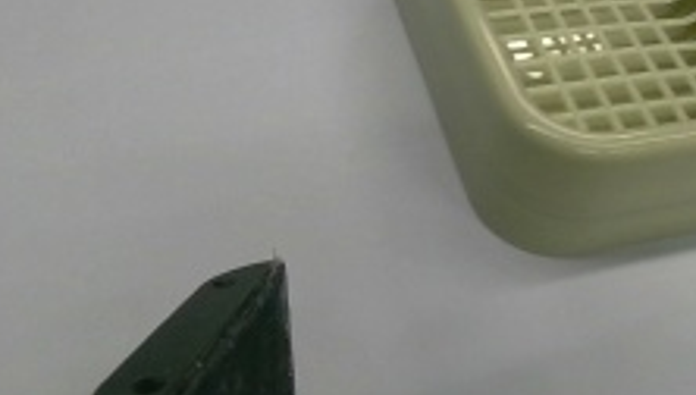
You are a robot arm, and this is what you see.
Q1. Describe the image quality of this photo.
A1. Slightly blurry and low resolution

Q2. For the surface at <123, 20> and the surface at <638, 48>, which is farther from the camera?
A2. It's the surface at <123, 20>.

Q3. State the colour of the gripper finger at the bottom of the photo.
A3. The gripper finger is black.

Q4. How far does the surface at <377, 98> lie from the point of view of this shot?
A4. It's about 7.3 inches away.

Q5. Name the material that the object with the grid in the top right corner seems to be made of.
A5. Plastic

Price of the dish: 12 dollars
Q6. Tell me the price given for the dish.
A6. The price given for the dish is 12 dollars.

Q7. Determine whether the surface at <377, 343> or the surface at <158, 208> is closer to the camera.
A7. The surface at <377, 343> is nearer the lens.

